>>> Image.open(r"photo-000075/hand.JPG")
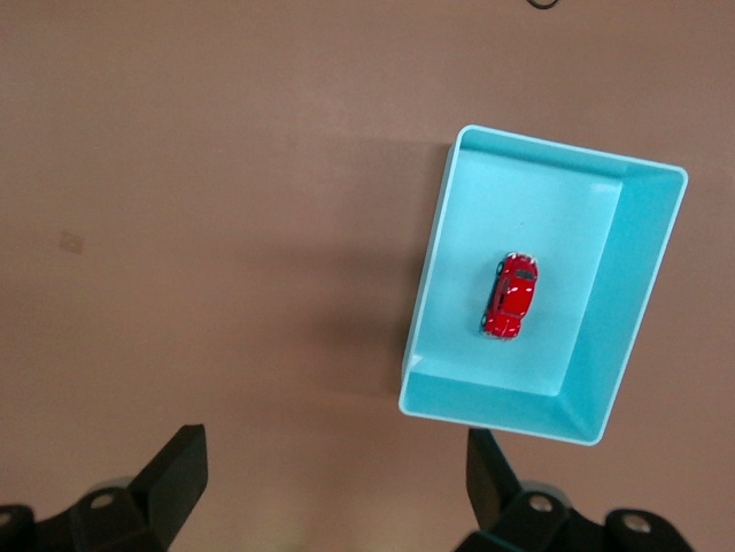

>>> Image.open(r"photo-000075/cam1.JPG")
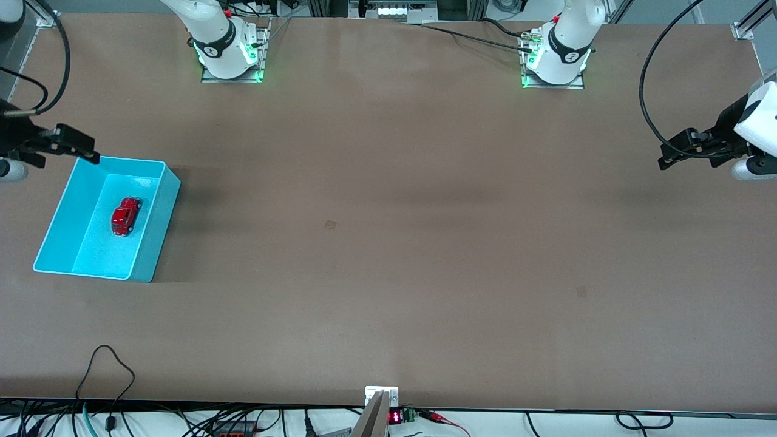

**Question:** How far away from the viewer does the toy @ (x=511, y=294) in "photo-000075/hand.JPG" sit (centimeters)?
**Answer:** 53.3cm

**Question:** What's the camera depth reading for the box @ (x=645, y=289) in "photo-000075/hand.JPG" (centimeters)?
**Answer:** 47.0cm

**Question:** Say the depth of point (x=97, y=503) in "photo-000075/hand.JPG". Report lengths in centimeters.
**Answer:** 10.4cm

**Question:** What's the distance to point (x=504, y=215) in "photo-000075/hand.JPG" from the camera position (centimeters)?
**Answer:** 55.6cm

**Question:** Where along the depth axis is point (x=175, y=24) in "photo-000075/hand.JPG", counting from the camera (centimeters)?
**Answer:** 51.5cm

